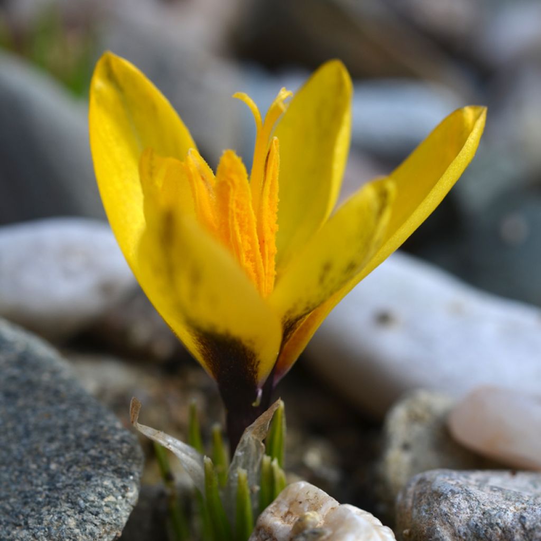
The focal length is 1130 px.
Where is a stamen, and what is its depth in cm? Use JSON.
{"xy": [269, 217], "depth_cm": 11.3}
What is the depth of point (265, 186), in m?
0.11
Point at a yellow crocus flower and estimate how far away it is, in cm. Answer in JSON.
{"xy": [257, 220], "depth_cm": 11.5}
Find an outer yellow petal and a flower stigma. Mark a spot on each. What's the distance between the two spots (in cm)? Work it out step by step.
Outer yellow petal: pixel (407, 205), depth ≈ 11.6 cm
Flower stigma: pixel (237, 195), depth ≈ 10.9 cm
Gap across the image ≈ 1.7 cm
Depth gap = 11.6 - 10.9 = 0.7 cm
Total distance = √(gap across the image² + depth gap²) = √(1.7² + 0.7²) = 1.8 cm
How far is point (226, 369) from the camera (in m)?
0.11
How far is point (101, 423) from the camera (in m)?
0.13
